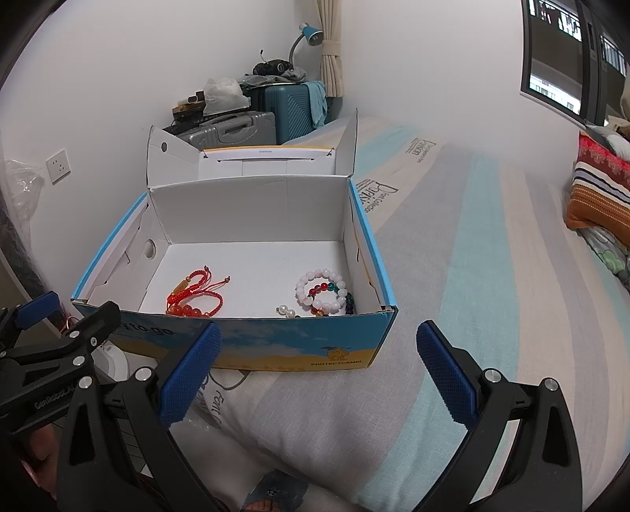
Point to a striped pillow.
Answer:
(599, 193)

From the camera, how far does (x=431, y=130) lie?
1.047m

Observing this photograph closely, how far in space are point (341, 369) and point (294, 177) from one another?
0.264 meters

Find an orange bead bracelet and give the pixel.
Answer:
(191,311)

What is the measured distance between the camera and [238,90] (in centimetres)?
76.2

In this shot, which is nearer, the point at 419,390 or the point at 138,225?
the point at 419,390

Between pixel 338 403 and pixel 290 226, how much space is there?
10.76 inches

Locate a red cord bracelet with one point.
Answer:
(193,292)

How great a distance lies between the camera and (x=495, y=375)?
61mm

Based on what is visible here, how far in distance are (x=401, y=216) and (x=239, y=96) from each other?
0.786 meters

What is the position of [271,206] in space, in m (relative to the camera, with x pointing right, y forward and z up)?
(-0.077, 0.365, 0.078)

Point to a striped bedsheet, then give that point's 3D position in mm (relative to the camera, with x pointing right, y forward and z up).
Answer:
(473, 315), at (226, 304, -88)

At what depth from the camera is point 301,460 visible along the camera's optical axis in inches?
7.13

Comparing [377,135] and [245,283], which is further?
[377,135]

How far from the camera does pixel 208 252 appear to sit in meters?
0.384

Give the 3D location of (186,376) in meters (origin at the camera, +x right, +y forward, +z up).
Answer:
(-0.050, 0.071, -0.044)

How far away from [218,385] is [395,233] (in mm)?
394

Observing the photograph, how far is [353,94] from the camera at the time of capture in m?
1.144

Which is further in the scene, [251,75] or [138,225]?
[251,75]

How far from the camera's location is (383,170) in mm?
733

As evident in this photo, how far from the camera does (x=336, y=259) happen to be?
383mm
